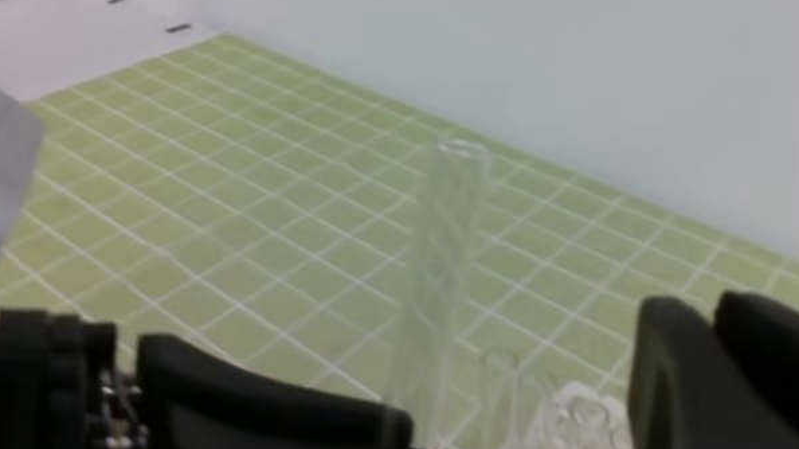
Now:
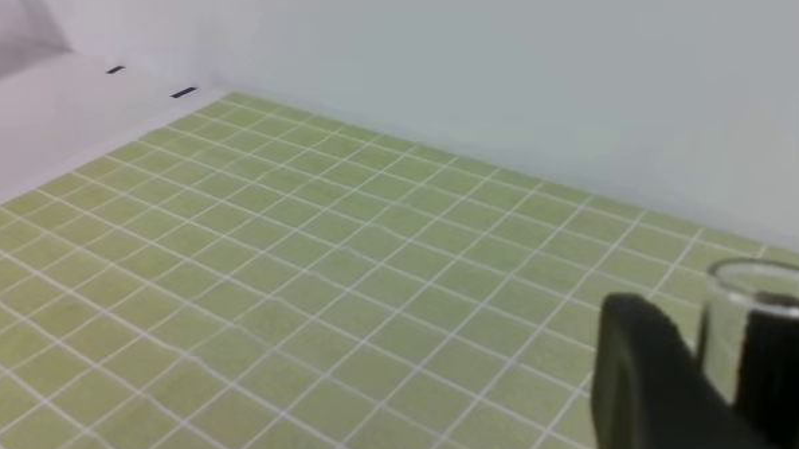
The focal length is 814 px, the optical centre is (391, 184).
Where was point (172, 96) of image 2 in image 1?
[167, 30]
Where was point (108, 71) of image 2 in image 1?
[108, 1]
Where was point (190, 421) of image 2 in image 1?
[158, 303]
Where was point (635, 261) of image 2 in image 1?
[561, 216]
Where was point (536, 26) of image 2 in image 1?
[502, 1]
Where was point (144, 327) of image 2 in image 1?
[125, 225]
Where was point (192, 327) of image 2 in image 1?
[167, 229]
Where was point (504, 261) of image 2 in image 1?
[447, 205]
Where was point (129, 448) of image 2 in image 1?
[104, 318]
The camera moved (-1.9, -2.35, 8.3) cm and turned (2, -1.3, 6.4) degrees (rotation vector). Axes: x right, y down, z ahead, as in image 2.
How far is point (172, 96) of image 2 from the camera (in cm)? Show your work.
In image 1: (167, 30)
Lens distortion: small
Corrected for the turn = (167, 30) rotated by (-2, 1.3, -6.4) degrees = (174, 85)
Parallax in y = 85 − 96 = -11 px
Pixels from centre = 85 − 184 = -99 px
Depth = (focal length × move down − pixels from centre × move ahead) / parallax = (814 × (-2.35) − (-99) × 8.3) / (-11) = (-1912.9 − (-821.7)) / (-11) = -1091.2 / (-11) = 99.2 cm
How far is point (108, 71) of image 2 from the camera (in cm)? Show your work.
In image 1: (108, 1)
Lens distortion: small
Corrected for the turn = (108, 1) rotated by (-2, 1.3, -6.4) degrees = (114, 63)
Parallax in y = 63 − 71 = -8 px, too small to triangulate
Estimated depth ≈ 106.6 cm
